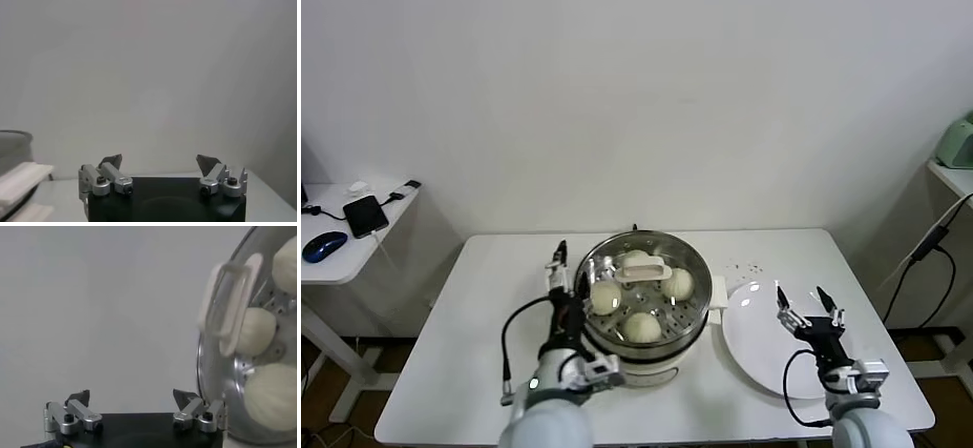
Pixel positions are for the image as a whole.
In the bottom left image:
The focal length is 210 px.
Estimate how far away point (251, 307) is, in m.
0.367
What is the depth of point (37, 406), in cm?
65.0
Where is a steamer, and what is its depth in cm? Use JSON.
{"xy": [234, 392], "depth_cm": 33.8}
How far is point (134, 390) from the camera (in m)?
0.638
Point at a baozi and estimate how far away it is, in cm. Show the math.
Position in the image: (275, 397)
Edges: (278, 364), (278, 430)
Apparent size = 430 - 364 = 66 px
True size: about 7.8 cm
Depth = focal length * true size / apparent size = 210 * 7.8 / 66 = 24.8 cm
